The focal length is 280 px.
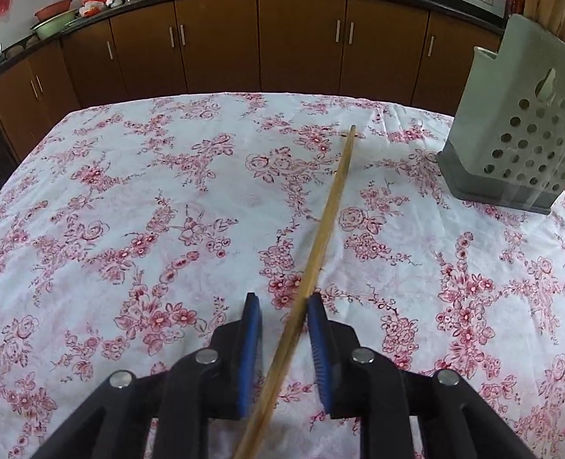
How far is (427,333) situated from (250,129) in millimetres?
198

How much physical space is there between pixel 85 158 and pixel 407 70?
1.326 meters

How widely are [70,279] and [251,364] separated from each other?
0.407ft

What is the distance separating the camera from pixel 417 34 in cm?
92.0

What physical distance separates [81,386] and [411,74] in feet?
4.750

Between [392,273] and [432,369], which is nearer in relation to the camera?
[432,369]

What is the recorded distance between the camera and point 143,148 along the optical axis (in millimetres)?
212

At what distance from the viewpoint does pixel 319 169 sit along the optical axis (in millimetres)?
192

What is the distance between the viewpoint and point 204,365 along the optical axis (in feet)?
0.235

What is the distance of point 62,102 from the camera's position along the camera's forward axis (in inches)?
43.53

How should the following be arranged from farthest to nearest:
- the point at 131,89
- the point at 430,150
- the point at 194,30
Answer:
the point at 131,89, the point at 194,30, the point at 430,150

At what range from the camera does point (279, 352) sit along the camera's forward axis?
11.3 centimetres

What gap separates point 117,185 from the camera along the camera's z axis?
0.183 meters

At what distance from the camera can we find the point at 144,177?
0.616 feet

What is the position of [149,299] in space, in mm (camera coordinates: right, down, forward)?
(-67, 35, 128)

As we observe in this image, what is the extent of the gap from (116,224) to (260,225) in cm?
9.4

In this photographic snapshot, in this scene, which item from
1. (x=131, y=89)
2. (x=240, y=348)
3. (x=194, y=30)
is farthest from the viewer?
(x=131, y=89)

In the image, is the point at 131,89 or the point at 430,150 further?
the point at 131,89

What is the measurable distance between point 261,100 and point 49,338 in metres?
0.268

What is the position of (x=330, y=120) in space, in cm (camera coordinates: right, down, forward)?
(4.3, -9.9, 24.0)

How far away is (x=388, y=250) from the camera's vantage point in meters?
0.149

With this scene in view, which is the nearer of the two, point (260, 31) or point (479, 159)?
point (479, 159)

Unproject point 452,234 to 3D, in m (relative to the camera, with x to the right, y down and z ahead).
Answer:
(0.108, 0.003, 0.157)
